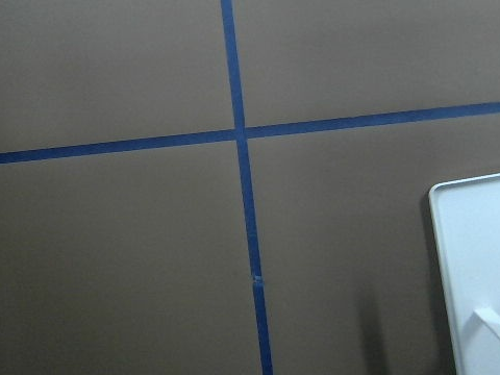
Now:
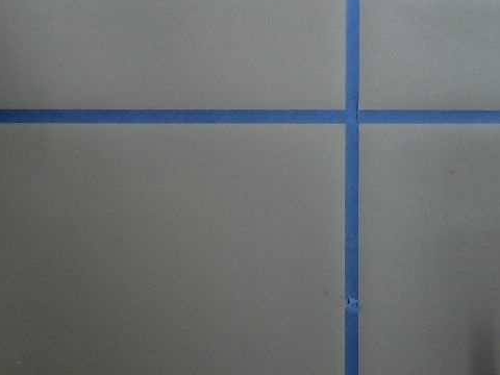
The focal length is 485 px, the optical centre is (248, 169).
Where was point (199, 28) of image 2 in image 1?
[113, 77]
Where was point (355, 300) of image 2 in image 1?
[259, 277]
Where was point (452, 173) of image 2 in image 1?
[327, 171]
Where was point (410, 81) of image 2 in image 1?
[286, 100]
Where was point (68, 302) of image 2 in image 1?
[45, 293]
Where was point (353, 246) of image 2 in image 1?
[253, 235]
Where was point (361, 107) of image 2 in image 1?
[247, 125]
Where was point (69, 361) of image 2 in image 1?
[52, 336]
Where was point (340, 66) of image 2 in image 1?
[227, 93]
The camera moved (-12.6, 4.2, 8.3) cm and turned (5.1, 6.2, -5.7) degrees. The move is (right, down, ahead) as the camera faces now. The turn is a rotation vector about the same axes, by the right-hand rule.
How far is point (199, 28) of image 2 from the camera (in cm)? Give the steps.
Same point in image 1: (113, 77)
Lens distortion: small
With the camera's turn undone = (113, 77) rotated by (-5.1, -6.2, 5.7) degrees = (65, 103)
Parallax in x = 65 - 199 = -134 px
Pixels from centre = 65 - 248 = -183 px
Depth = (focal length * move right - pixels from centre * move ahead) / parallax = (485 * (-12.6) - (-183) * 8.3) / (-134) = (-6111 - (-1518.9)) / (-134) = -4592.1 / (-134) = 34.3 cm
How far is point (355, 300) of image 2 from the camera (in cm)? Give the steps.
Same point in image 1: (259, 277)
Lens distortion: small
With the camera's turn undone = (259, 277) rotated by (-5.1, -6.2, 5.7) degrees = (193, 322)
Parallax in x = 193 - 355 = -162 px
Pixels from centre = 193 - 248 = -55 px
Depth = (focal length * move right - pixels from centre * move ahead) / parallax = (485 * (-12.6) - (-55) * 8.3) / (-162) = (-6111 - (-456.5)) / (-162) = -5654.5 / (-162) = 34.9 cm
